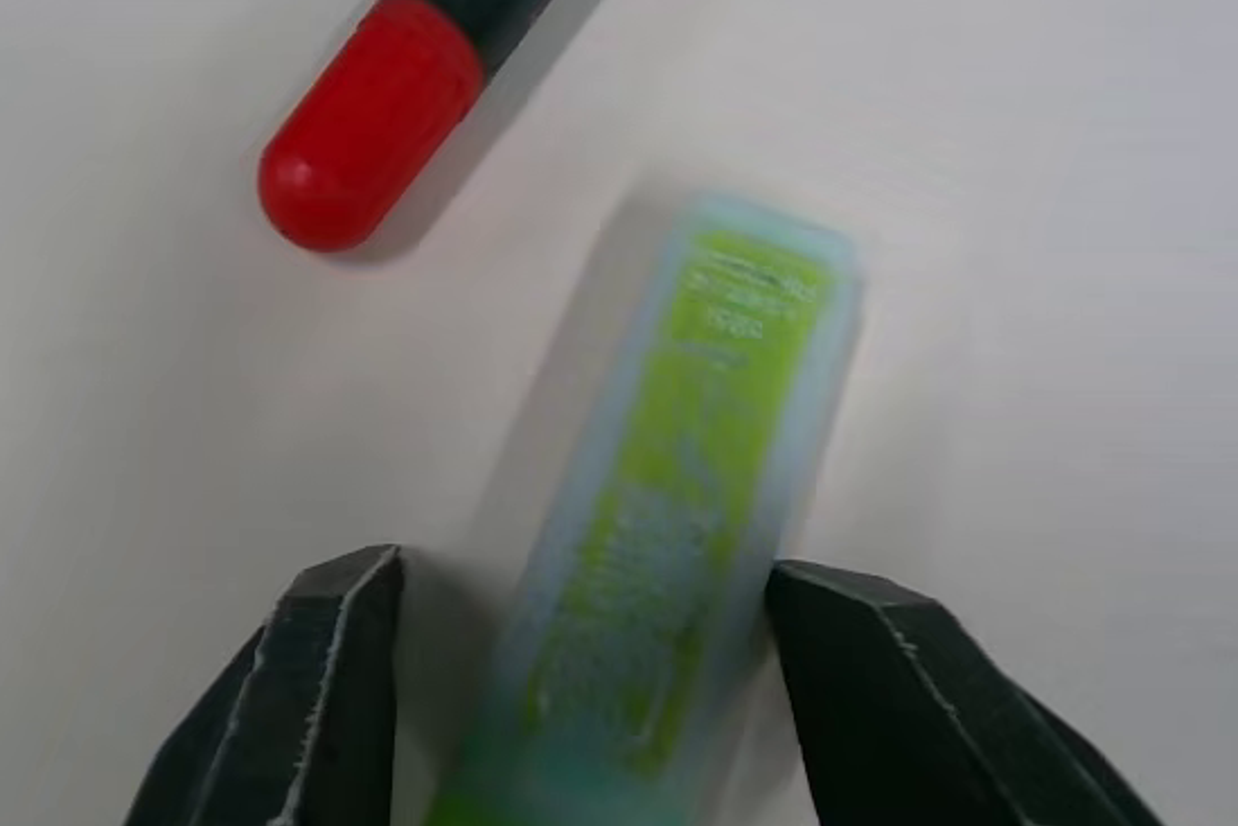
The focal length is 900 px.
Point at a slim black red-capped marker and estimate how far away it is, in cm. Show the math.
Location: (420, 59)
Edges: (359, 28), (467, 109)
Apparent size = √((467 − 359)² + (109 − 28)²) = 135 px
Real size ≈ 1.7 cm
Distance from the camera = focal length × real size / apparent size = 900 × 1.7 / 135 = 11.3 cm
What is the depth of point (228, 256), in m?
0.12
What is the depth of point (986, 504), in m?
0.11
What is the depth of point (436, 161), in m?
0.12
